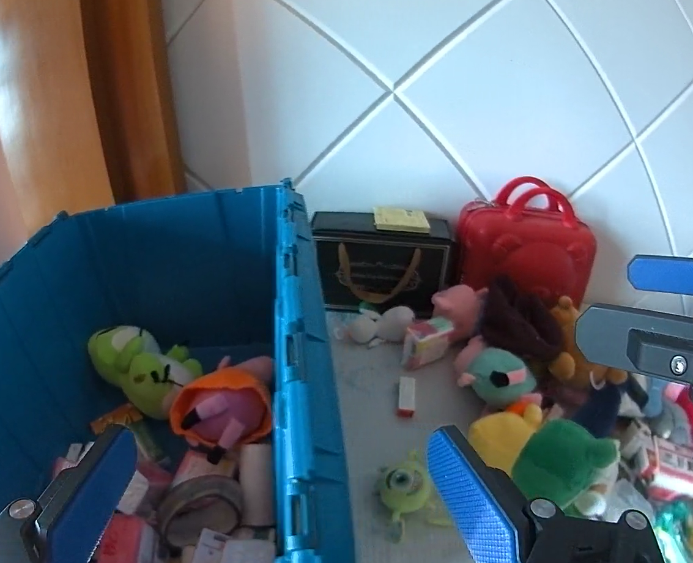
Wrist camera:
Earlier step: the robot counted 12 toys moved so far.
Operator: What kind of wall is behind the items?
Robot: The wall is covered in pale tiles with diagonal grout lines.
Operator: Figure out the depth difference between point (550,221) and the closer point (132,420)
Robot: About 0.169 m
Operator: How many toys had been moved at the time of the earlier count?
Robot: The earlier count was 12 toys moved.
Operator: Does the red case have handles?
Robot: Yes, it does.
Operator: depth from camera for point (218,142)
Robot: About 0.727 m
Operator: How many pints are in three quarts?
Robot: Six pints
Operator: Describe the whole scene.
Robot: A large blue bin on the left holds soft toys and various small packages. To the right, more plush toys and small boxes are scattered on a pale surface, with a red case and a black box against a tiled wall. Parts of grippers with blue pads show at the edges of the photo.
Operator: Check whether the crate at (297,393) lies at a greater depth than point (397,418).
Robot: No
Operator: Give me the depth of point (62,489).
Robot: About 0.060 m
